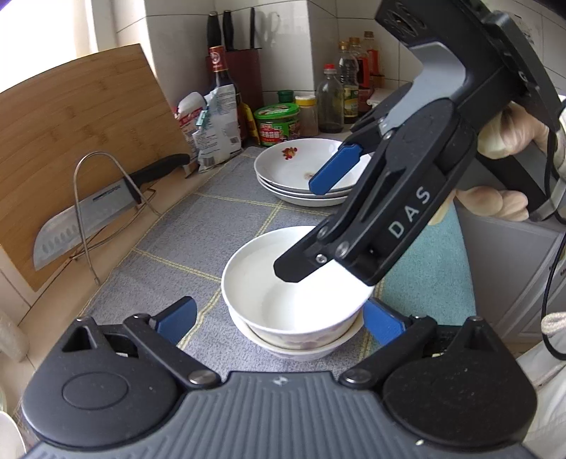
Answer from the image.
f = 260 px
(1) Which one is farther, camera-wise: point <303, 416> or point <449, 248>?
Solution: point <449, 248>
(2) Range to point <448, 226>? Round it.
Solution: 32 centimeters
(3) Estimate how far from the lens point <382, 144> is. Round it.
Solution: 12 centimeters
(4) How far is point <324, 18> from where the picture was taken? Round it.
Solution: 57 centimeters
(5) what depth is point <371, 76> at
Round it.
Solution: 74 centimeters
